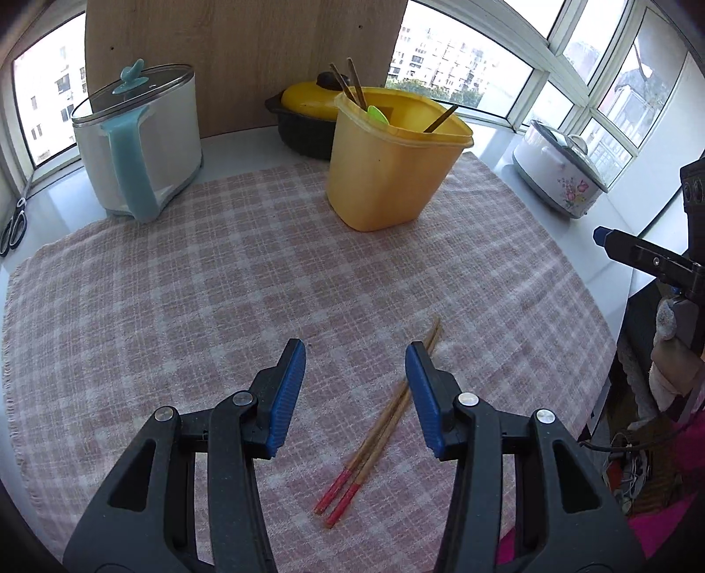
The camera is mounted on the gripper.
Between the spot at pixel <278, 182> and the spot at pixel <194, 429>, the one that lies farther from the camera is the spot at pixel <278, 182>.
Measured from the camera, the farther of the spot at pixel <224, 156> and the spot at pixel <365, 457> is the spot at pixel <224, 156>.
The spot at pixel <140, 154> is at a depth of 17.3 centimetres.
